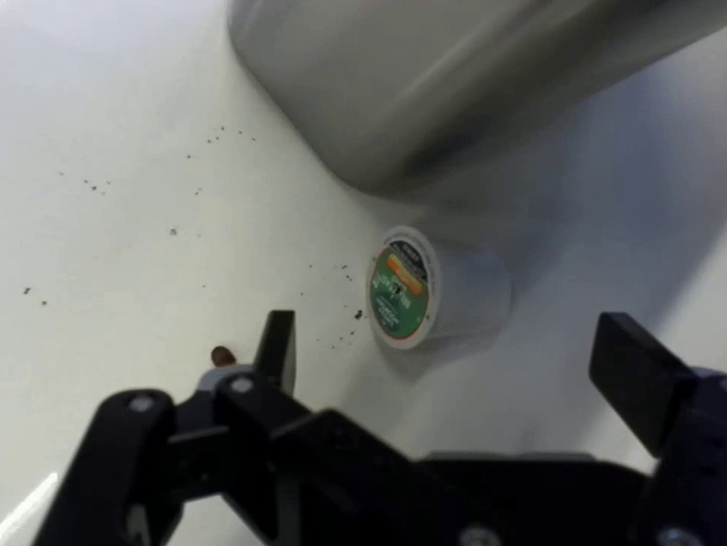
- far object the spot at pixel (542, 431) vs the spot at pixel (215, 287): The spot at pixel (542, 431).
- far object the spot at pixel (638, 303) vs the spot at pixel (430, 48): The spot at pixel (638, 303).
- far object the spot at pixel (25, 83) vs the spot at pixel (682, 85): The spot at pixel (682, 85).
- depth of the spot at pixel (407, 34): 15.6 centimeters.
